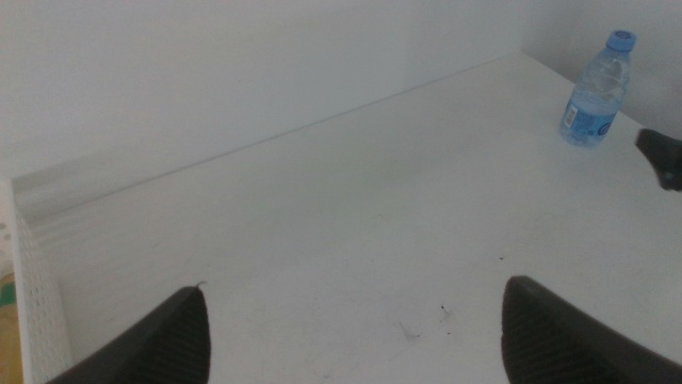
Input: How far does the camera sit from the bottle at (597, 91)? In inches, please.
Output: 25.0 in.
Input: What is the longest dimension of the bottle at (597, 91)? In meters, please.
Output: 0.158 m.
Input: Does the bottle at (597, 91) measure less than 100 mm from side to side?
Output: Yes.
